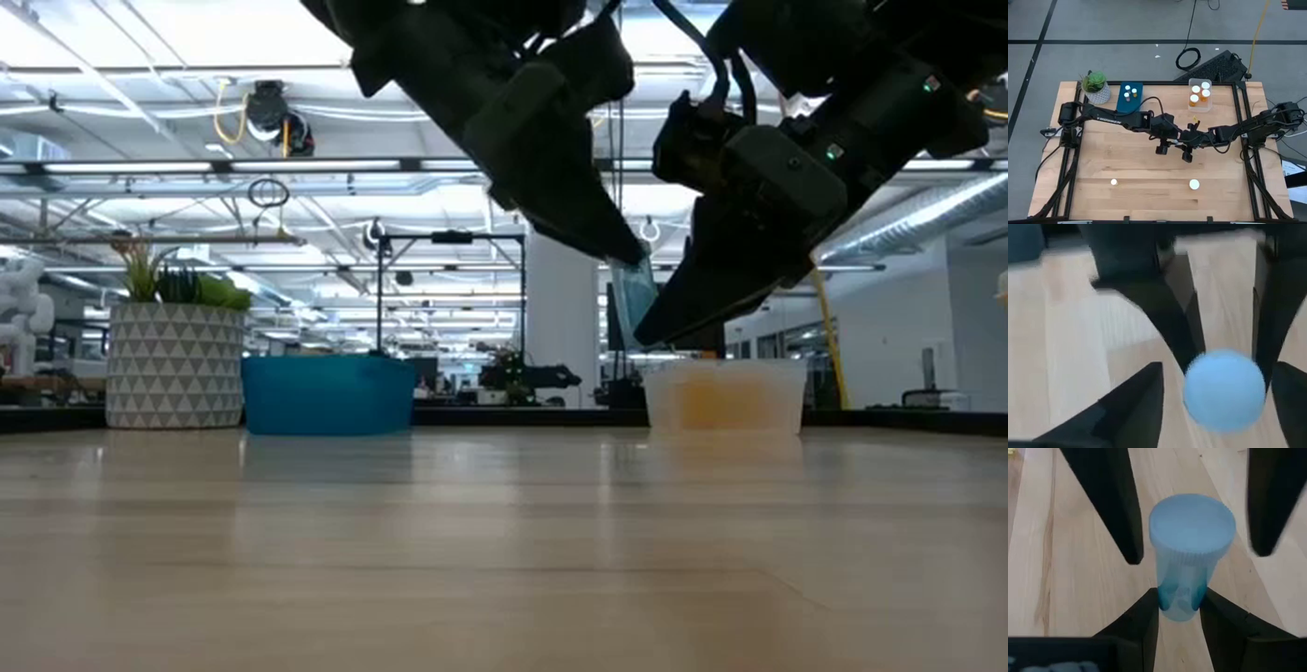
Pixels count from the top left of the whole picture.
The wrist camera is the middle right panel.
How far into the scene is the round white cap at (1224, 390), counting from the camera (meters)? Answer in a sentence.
The distance between the lens and the round white cap at (1224, 390) is 0.099 meters.
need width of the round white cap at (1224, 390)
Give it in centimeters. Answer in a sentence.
The width of the round white cap at (1224, 390) is 2.7 centimeters.
